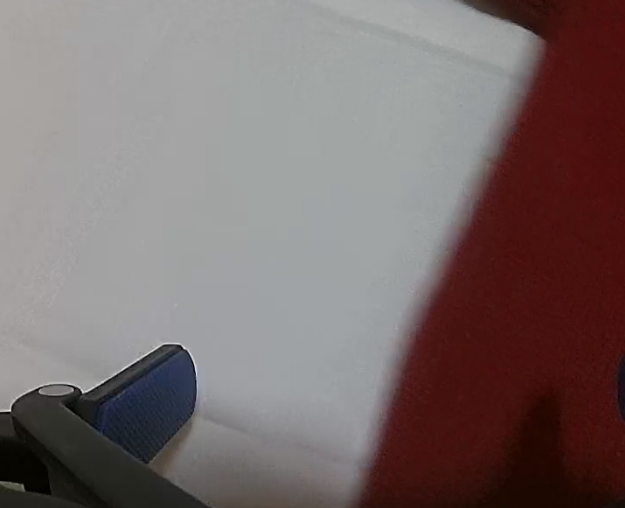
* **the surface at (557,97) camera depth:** 218 millimeters
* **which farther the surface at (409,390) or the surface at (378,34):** the surface at (378,34)
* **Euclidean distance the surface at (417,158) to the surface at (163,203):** 84 millimeters
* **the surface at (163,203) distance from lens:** 196 millimeters
